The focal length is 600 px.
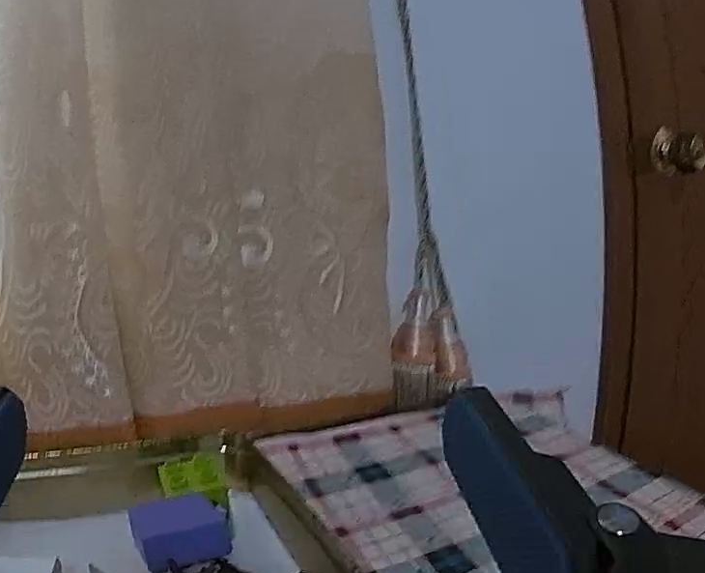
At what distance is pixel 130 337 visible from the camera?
39.5 cm

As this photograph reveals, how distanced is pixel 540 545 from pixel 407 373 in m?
0.438

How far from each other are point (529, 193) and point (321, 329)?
28.3 centimetres

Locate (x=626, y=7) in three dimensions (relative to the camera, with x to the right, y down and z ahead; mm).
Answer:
(366, -335, 640)

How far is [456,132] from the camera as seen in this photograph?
0.541 metres

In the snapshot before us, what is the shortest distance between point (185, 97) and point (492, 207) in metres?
0.325

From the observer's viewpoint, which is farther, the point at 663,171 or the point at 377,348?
the point at 663,171

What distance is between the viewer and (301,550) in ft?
0.879

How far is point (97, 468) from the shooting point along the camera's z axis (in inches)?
12.07

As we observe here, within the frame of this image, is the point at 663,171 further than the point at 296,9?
Yes

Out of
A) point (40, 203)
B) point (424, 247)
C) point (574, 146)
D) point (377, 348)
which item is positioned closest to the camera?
point (40, 203)

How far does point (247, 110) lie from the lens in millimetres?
386

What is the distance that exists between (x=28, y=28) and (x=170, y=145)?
0.126 m

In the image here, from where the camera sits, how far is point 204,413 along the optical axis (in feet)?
1.397

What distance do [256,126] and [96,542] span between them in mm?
284

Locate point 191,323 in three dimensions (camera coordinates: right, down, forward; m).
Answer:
(-0.111, 0.026, 0.403)

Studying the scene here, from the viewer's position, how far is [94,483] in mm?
306

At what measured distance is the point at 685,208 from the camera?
0.725 metres

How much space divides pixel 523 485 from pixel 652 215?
0.714 meters

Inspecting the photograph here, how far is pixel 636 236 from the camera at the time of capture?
26.98 inches

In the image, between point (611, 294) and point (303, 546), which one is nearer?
point (303, 546)

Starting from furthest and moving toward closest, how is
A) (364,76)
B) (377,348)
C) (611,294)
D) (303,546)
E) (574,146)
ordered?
(611,294)
(574,146)
(377,348)
(364,76)
(303,546)

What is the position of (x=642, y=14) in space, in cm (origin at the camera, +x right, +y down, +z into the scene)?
(39.8, -33.5, 65.5)
